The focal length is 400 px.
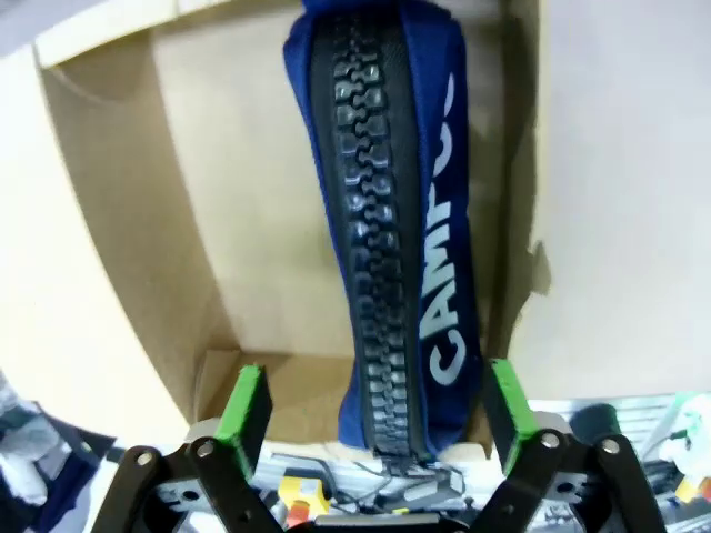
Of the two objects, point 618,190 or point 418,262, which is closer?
point 418,262

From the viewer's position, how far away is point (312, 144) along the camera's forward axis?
0.379ft

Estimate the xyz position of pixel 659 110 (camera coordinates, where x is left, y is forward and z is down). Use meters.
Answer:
(-0.161, 0.158, -0.088)

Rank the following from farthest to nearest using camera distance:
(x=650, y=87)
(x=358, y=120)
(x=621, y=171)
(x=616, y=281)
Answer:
(x=616, y=281) > (x=621, y=171) > (x=650, y=87) > (x=358, y=120)

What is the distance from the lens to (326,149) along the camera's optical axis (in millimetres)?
112

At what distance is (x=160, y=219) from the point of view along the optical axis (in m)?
0.206

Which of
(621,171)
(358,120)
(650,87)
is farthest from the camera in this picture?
(621,171)

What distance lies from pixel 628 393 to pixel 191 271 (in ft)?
1.121

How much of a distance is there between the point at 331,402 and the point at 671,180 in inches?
9.70

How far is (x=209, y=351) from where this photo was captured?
254 millimetres

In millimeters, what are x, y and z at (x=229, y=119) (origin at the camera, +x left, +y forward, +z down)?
(68, 199, -84)

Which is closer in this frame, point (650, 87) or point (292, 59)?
point (292, 59)

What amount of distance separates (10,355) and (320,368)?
254 millimetres

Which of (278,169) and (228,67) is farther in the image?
(278,169)

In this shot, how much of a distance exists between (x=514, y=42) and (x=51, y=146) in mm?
202

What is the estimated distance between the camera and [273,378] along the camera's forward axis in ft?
0.878

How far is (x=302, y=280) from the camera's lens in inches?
9.81

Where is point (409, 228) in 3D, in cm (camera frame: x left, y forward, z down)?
(-1.6, 11.6, -1.4)

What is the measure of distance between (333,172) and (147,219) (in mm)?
132

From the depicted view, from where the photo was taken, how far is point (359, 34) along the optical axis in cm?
10.4

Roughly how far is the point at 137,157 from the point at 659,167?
284mm

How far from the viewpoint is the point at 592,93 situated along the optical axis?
6.47 inches

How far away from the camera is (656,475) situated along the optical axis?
0.538 meters
